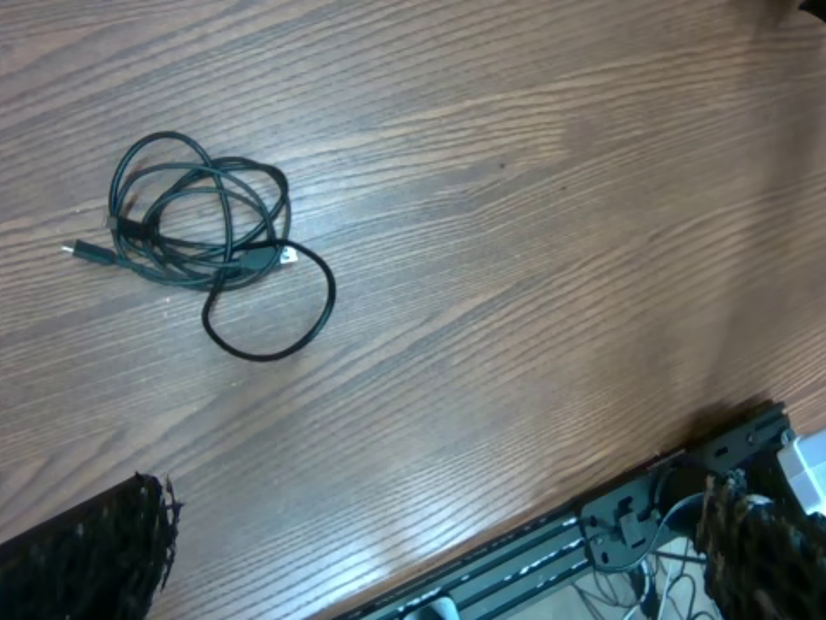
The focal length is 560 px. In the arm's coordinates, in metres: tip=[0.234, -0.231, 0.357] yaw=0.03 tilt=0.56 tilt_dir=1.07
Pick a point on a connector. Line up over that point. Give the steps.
Connector: at (85, 250)
Where the gripper would land: (301, 361)
Gap right in the image ≈ -0.153 m
Gap up in the image ≈ 0.082 m
Image right, in the arm's axes = (cos(yaw), sin(yaw)) = (cos(0.03), sin(0.03)) = (1.000, 0.030)
Image up, in the arm's axes = (-sin(yaw), cos(yaw)) = (-0.030, 1.000)
Move = gap right × image right + gap up × image up = -0.153 × (1.000, 0.030) + 0.082 × (-0.030, 1.000) = (-0.155, 0.077) m
New position = tip + move = (0.234, -0.231) + (-0.155, 0.077) = (0.079, -0.154) m
Length of the move = √((-0.155)² + 0.077²) = 0.173 m
Lined up already (within 0.02 m)? 0.173 ≥ 0.02, so no
